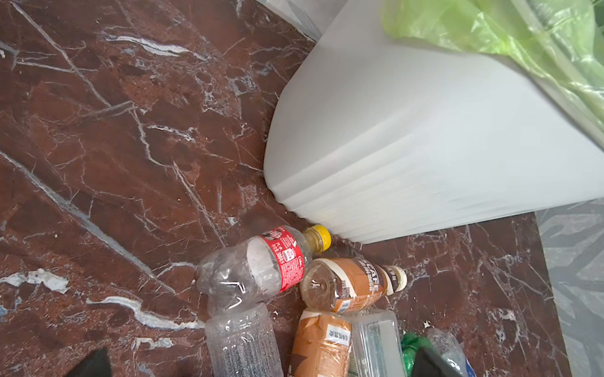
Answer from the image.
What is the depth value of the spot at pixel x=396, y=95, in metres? 0.234 metres
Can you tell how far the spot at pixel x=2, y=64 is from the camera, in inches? 10.9 inches
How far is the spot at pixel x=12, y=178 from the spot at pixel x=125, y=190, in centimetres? 9.5 centimetres
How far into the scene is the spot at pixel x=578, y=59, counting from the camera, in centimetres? 16.8 centimetres
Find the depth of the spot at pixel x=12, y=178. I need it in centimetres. 25.4 centimetres
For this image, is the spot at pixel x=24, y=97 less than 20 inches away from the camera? Yes
